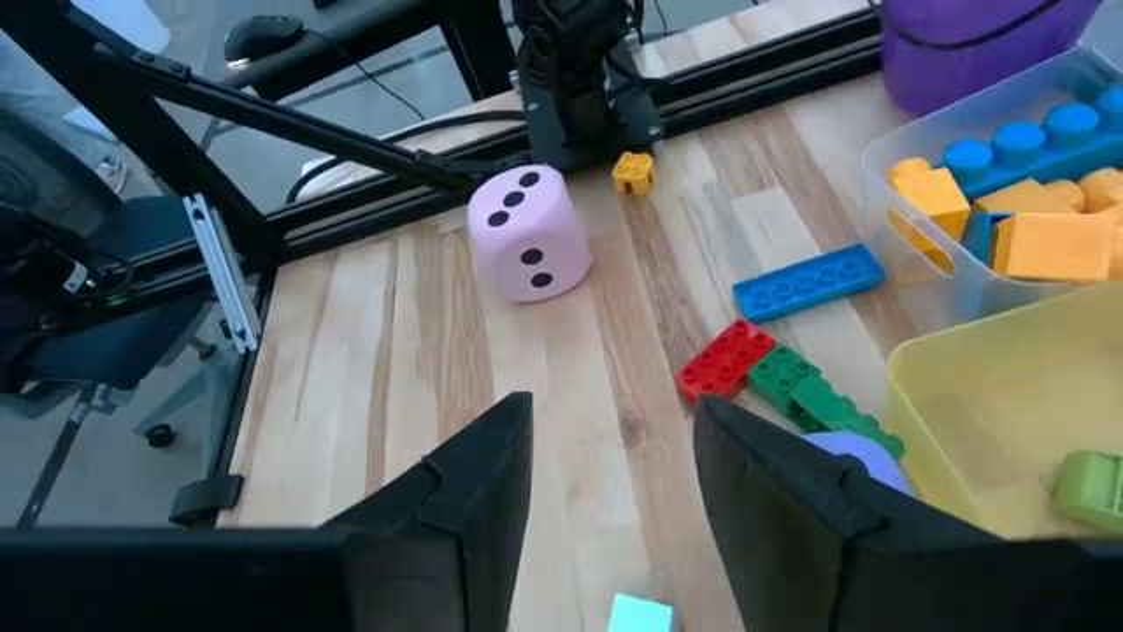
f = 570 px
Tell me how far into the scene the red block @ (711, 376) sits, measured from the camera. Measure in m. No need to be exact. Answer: About 0.37 m.
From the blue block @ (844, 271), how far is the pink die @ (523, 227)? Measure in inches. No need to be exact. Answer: About 9 in.
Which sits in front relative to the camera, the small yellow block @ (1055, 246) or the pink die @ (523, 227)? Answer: The small yellow block.
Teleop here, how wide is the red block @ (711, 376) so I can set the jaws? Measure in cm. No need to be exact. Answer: About 3 cm.
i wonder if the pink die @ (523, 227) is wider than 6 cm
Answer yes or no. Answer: Yes.
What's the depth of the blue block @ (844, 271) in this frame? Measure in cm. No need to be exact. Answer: About 39 cm.
